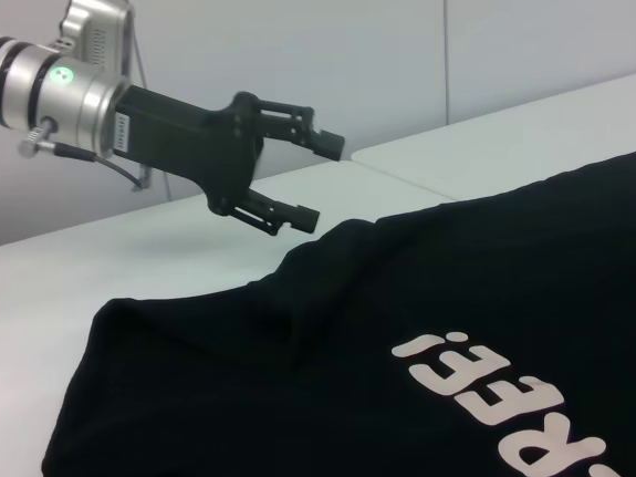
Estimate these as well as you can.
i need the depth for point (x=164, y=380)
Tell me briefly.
Looking through the camera, point (x=164, y=380) is about 41.5 centimeters away.
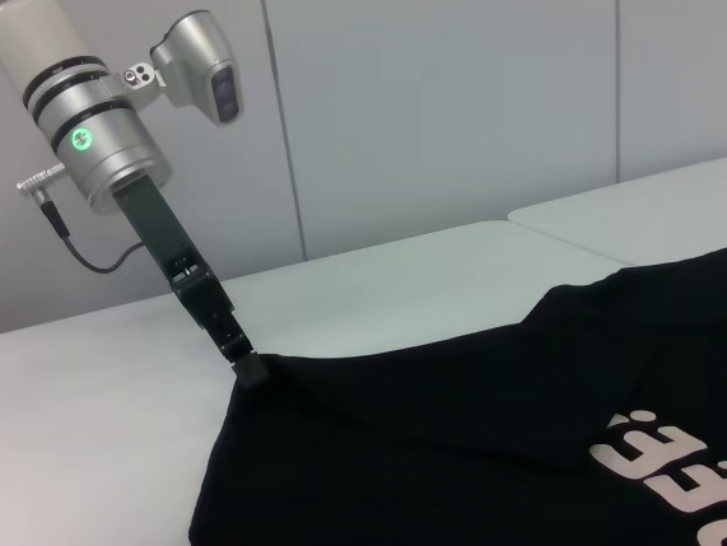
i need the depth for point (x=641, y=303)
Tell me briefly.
Looking through the camera, point (x=641, y=303) is about 57.3 centimeters away.
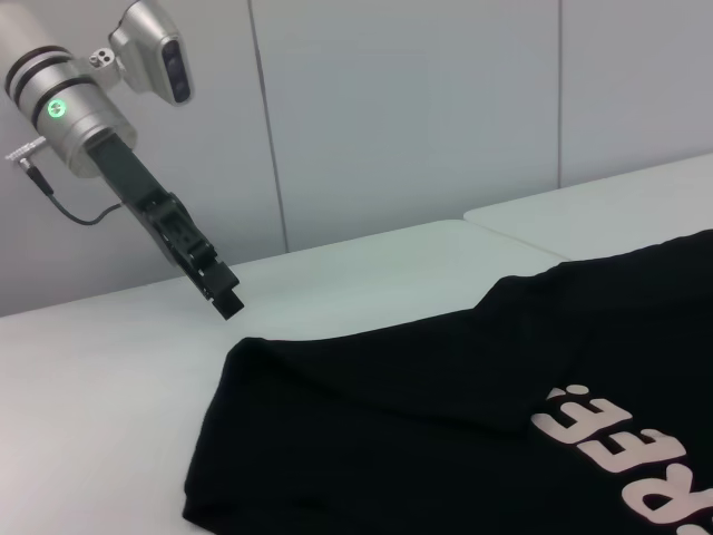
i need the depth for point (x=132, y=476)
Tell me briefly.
Looking through the camera, point (x=132, y=476) is about 41.5 centimeters away.
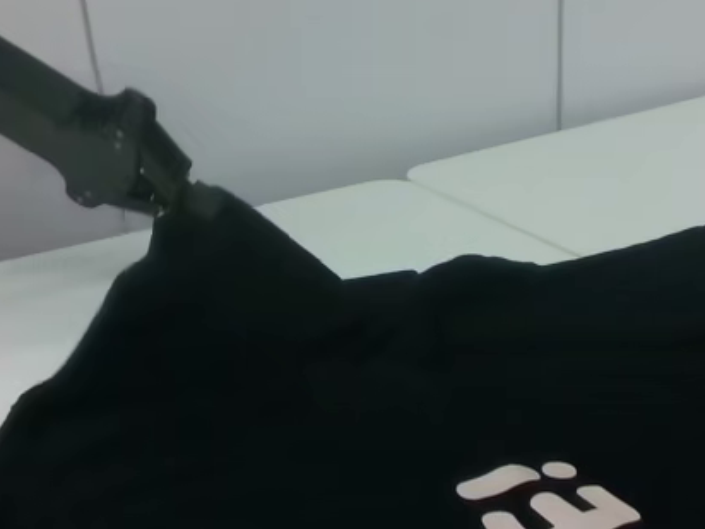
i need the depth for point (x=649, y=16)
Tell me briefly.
Looking through the camera, point (x=649, y=16) is about 94.2 centimeters away.
